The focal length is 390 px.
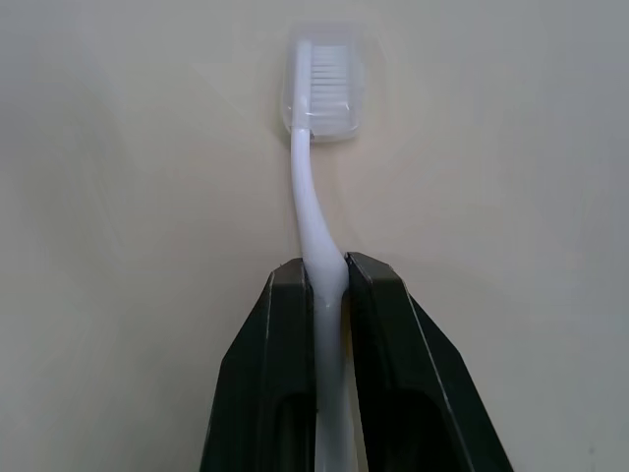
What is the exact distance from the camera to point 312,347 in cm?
6.6

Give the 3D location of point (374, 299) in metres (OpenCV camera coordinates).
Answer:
(0.012, 0.012, 0.070)

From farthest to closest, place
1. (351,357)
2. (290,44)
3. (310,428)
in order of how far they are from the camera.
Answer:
(290,44) > (351,357) > (310,428)

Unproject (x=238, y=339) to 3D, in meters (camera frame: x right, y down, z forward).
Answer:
(-0.012, 0.018, 0.067)

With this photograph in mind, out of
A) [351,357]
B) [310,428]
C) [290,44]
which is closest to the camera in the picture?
[310,428]

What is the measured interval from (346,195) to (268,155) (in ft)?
0.092

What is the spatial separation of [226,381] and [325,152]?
0.247ft

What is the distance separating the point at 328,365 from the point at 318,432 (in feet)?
0.043

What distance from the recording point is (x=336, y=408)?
0.080 meters

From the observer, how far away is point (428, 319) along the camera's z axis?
6.8 cm

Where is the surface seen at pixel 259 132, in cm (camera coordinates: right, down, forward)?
(-1.6, -3.3, 12.3)

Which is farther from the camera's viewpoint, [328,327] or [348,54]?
[348,54]

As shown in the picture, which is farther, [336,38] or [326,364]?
[336,38]

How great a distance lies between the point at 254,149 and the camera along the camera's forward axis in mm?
121

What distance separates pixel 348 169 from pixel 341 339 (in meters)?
0.051

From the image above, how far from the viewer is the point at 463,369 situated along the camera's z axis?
62 mm

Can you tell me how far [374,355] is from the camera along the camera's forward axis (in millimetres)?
65

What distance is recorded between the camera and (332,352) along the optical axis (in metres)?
0.083

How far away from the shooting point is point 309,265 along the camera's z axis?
0.299ft

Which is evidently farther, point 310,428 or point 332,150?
point 332,150

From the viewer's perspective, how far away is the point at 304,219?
3.81 inches

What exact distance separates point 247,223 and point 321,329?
44mm
